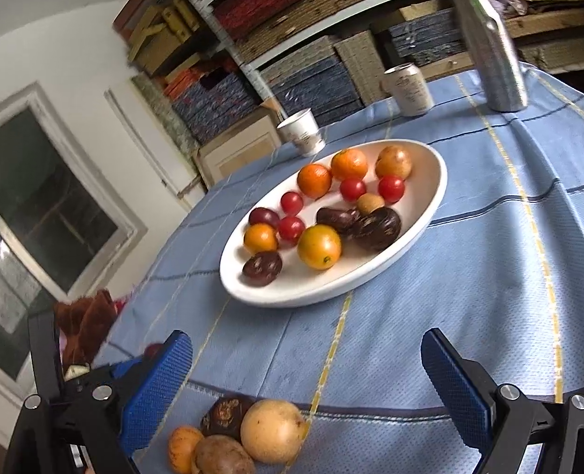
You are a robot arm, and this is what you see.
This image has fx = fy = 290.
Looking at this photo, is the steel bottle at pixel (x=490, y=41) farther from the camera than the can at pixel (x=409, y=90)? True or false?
False
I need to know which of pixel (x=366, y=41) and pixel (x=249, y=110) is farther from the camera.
Pixel (x=249, y=110)
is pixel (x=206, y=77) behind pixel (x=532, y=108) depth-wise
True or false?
True
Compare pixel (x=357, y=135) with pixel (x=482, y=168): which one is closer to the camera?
Pixel (x=482, y=168)
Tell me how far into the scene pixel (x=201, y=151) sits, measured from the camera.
1.613 meters
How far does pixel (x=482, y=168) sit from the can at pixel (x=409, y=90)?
0.237 meters
